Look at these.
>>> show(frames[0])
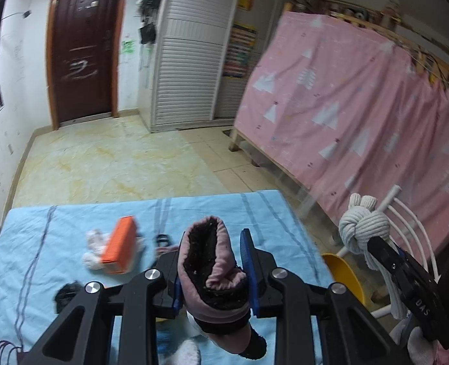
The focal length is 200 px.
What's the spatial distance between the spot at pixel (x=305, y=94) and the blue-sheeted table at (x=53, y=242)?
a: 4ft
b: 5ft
b
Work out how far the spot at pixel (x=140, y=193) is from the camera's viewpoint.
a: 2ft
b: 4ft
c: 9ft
b
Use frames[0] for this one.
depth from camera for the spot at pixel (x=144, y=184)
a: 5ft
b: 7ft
a
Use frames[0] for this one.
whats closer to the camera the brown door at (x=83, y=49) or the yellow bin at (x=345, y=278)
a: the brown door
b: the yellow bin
b
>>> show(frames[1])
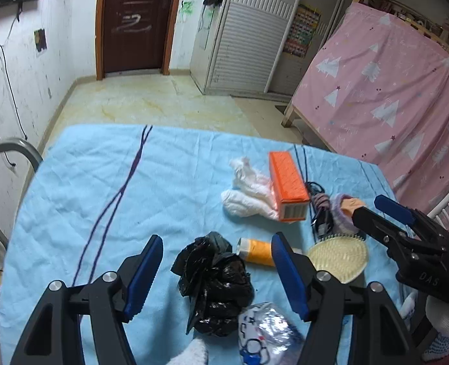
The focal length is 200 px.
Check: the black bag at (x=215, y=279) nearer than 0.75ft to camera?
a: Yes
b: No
a
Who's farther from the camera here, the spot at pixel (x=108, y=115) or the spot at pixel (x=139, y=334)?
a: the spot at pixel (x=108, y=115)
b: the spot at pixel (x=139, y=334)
a
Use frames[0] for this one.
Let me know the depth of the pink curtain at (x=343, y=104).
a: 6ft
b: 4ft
b
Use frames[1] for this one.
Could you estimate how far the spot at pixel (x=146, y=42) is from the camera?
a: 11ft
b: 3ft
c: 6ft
c
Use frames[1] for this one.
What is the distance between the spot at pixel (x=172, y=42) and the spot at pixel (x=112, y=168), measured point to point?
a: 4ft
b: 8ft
b
